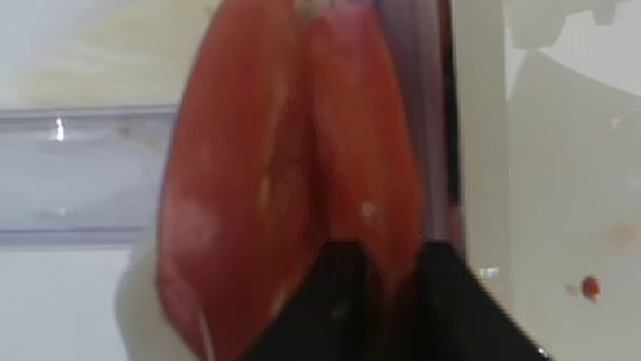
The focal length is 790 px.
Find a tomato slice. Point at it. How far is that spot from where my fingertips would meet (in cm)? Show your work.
Where the fingertips would meet: pixel (391, 298), depth ≈ 12.1 cm
Tomato slice: pixel (239, 171), depth ≈ 11.3 cm
Ahead = object depth - fingertip depth = 11.3 - 12.1 = -0.8 cm
Right of the fingertips ≈ -2.2 cm
Down from the fingertips ≈ -2.0 cm
Total distance = √(ahead² + right² + down²) = √((-0.8)² + (-2.2)² + (-2.0)²) = 3.1 cm
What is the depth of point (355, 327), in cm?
10.1
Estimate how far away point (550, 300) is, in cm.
17.8
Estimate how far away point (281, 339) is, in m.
0.09
